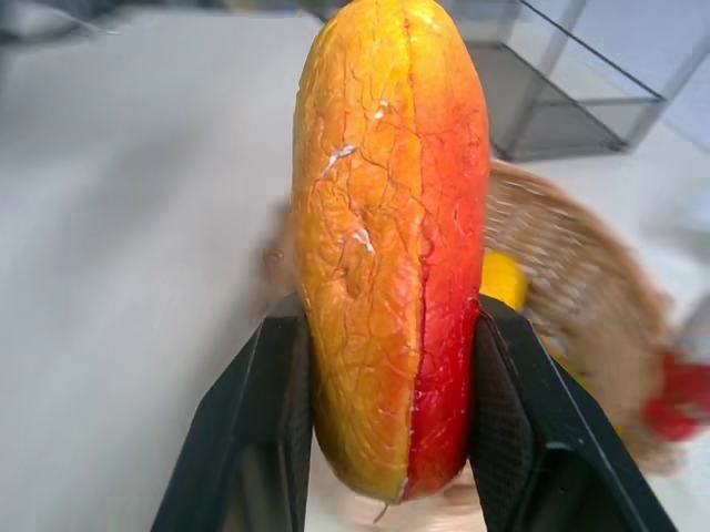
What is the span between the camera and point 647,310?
0.212 m

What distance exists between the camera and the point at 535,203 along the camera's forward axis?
258mm

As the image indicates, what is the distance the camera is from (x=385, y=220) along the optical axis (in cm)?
6.8

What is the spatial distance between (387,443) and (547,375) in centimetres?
2.6

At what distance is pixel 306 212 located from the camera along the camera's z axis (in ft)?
0.252

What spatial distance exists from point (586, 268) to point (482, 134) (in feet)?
0.682

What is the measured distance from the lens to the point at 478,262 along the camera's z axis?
0.074m

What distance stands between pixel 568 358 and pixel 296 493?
242mm

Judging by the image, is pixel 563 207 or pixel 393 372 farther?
pixel 563 207

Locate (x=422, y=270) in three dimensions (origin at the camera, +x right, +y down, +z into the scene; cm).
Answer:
(1.1, 0.1, 6.6)

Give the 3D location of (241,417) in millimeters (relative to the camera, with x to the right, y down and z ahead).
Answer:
(-14, 20, 59)

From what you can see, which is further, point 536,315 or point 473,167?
point 536,315

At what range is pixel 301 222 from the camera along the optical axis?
0.078m

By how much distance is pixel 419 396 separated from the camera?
66 millimetres

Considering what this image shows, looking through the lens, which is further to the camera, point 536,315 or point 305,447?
point 536,315

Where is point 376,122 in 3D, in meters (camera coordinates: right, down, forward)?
(0.005, -0.024, 0.072)

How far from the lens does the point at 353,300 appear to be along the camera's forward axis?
0.069 metres

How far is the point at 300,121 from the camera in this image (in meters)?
0.084
